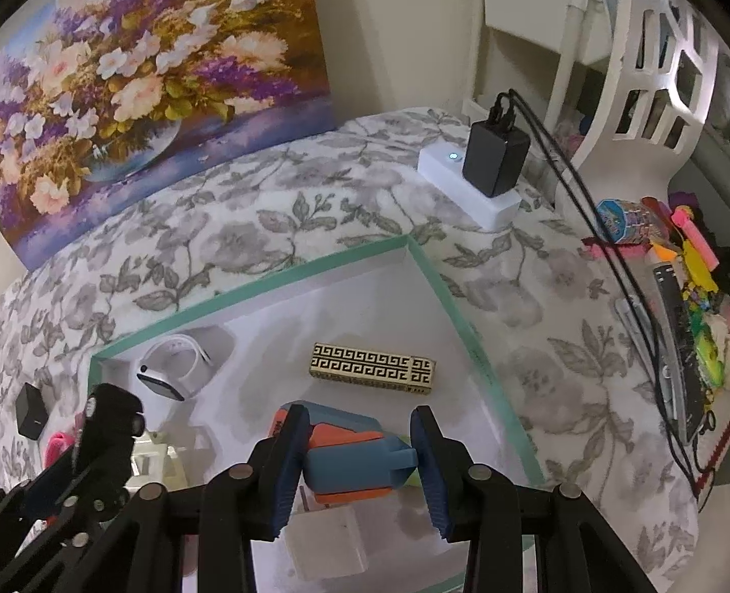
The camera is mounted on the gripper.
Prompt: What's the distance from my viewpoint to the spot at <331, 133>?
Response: 39.4 centimetres.

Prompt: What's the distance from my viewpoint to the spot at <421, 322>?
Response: 22.5 centimetres.

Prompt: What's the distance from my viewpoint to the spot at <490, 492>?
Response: 6.1 centimetres.

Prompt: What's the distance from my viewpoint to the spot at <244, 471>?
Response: 6.9 centimetres.

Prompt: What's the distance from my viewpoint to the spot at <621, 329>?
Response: 22.0 centimetres.

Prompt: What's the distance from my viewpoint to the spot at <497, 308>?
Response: 23.4 centimetres.

